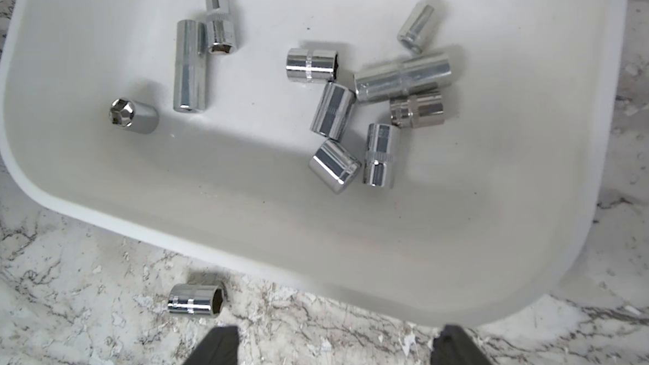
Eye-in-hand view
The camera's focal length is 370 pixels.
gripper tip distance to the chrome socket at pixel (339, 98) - 11.8 cm.
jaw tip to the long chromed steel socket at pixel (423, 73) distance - 13.0 cm.
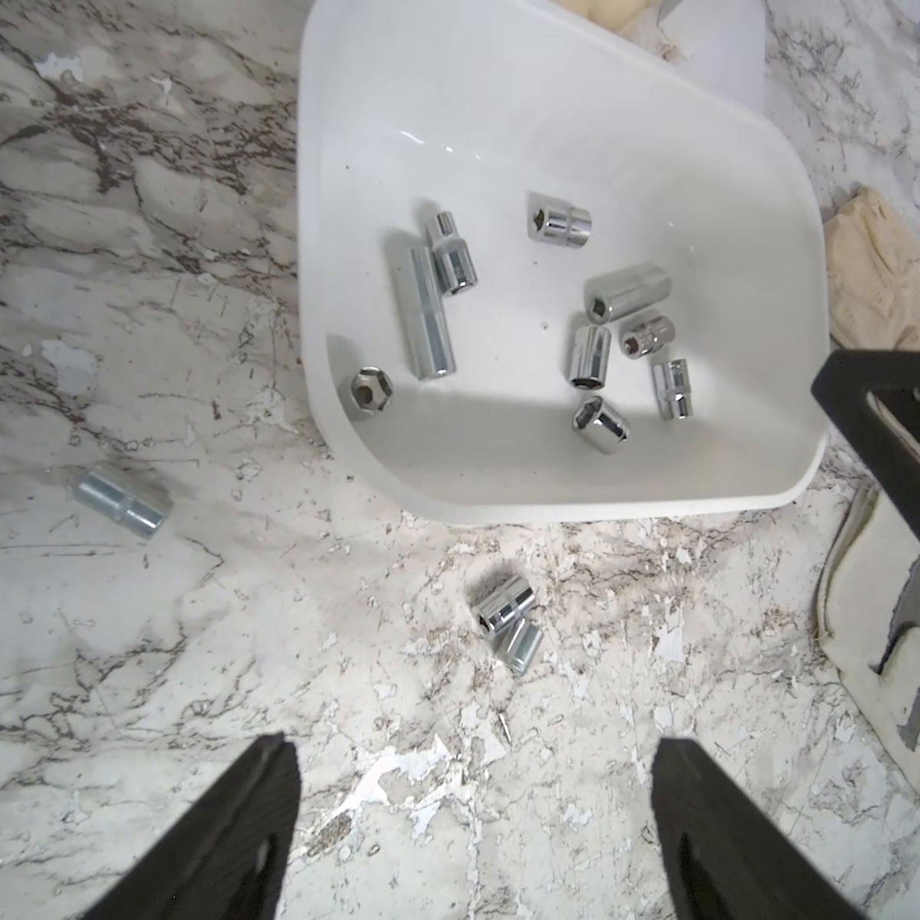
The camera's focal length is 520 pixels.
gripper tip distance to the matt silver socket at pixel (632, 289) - 23.5 cm.
